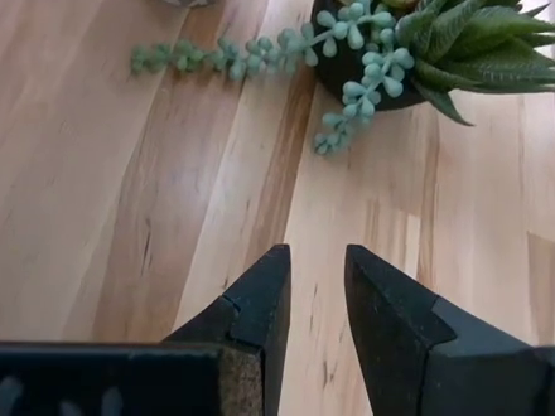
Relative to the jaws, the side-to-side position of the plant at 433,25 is 57 mm to the right.
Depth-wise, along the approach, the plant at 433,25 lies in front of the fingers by 104 mm.
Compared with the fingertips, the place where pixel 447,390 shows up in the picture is lower.
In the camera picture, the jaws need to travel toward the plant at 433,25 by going up.
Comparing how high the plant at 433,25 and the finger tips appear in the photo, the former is higher.
